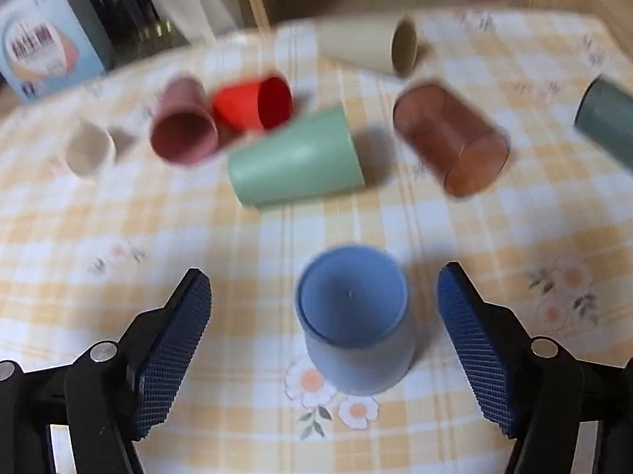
From the camera's view, which side of the green cup at pixel 307,158 should I push, right or left, to slide it toward the brown cup at pixel 448,134? left
Were the wrist camera rolled upside down about its lens axis, would the green cup at pixel 307,158 show up to the left or right of the brown cup at pixel 448,134? right
